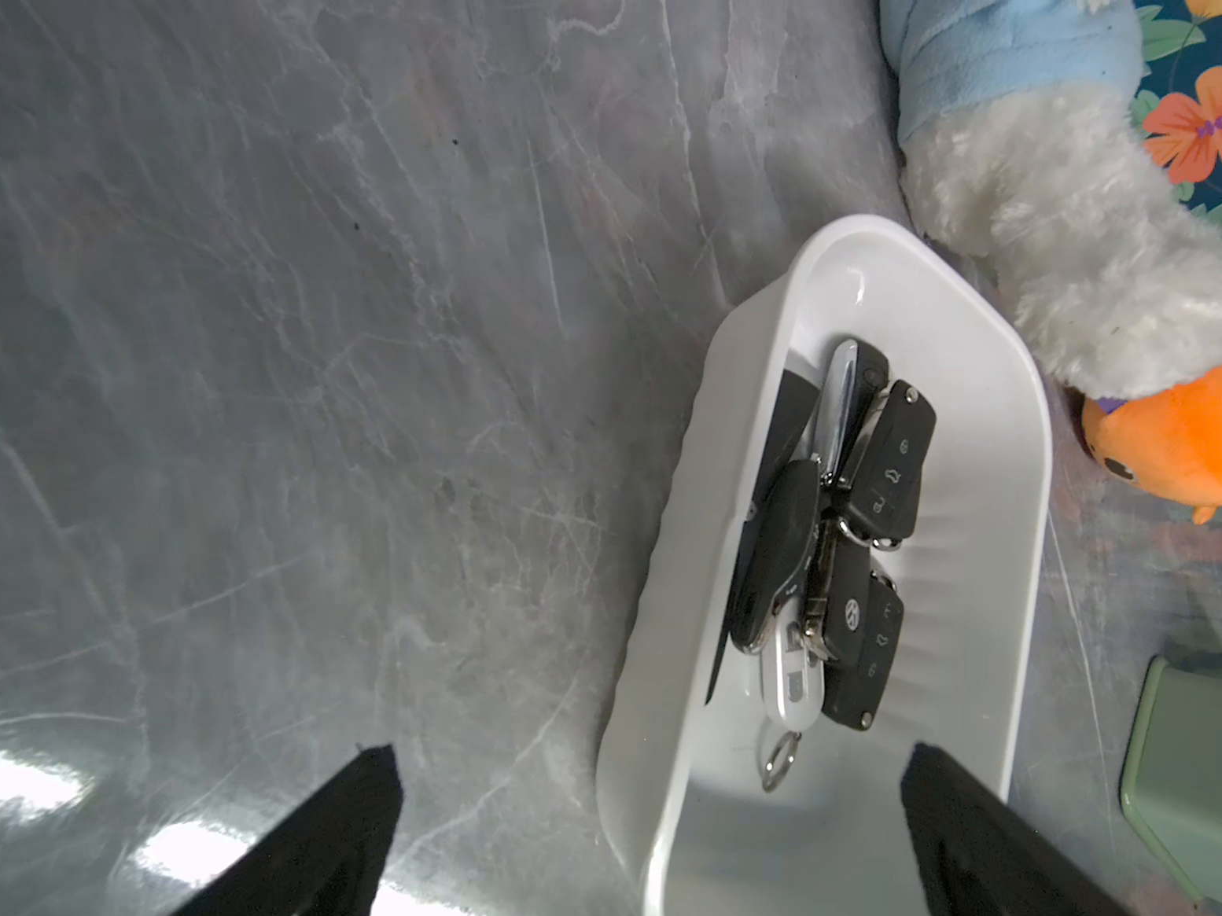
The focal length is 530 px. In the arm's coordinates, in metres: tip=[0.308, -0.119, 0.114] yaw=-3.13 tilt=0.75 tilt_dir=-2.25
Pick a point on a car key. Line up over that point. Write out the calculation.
Car key: at (852, 682)
Spot straight below the gripper: (511, 654)
Gap right in the image ≈ 0.148 m
Gap up in the image ≈ -0.025 m
Image right, in the arm's axes = (cos(yaw), sin(yaw)) = (cos(-3.13), sin(-3.13)) = (-1.000, -0.012)
Image up, in the arm's axes = (-sin(yaw), cos(yaw)) = (0.012, -1.000)
Move = gap right * image right + gap up * image up = 0.148 * (-1.000, -0.012) + (-0.025) * (0.012, -1.000) = (-0.148, 0.023) m
New position = tip + move = (0.308, -0.119) + (-0.148, 0.023) = (0.160, -0.096) m
Distance to move = sqrt((-0.148)^2 + 0.023^2) = 0.150 m
Lined up before the move (within 0.02 m)? 0.150 >= 0.02, so no
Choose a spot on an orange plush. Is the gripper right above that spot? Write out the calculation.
Orange plush: at (1198, 443)
Spot straight below the gripper: (511, 654)
Gap right in the image ≈ 0.382 m
Gap up in the image ≈ 0.086 m
Image right, in the arm's axes = (cos(yaw), sin(yaw)) = (cos(-3.13), sin(-3.13)) = (-1.000, -0.012)
Image up, in the arm's axes = (-sin(yaw), cos(yaw)) = (0.012, -1.000)
Move = gap right * image right + gap up * image up = 0.382 * (-1.000, -0.012) + 0.086 * (0.012, -1.000) = (-0.381, -0.091) m
New position = tip + move = (0.308, -0.119) + (-0.381, -0.091) = (-0.073, -0.210) m
Distance to move = sqrt((-0.381)^2 + (-0.091)^2) = 0.392 m
Lined up (within 0.02 m)? 0.392 >= 0.02, so no
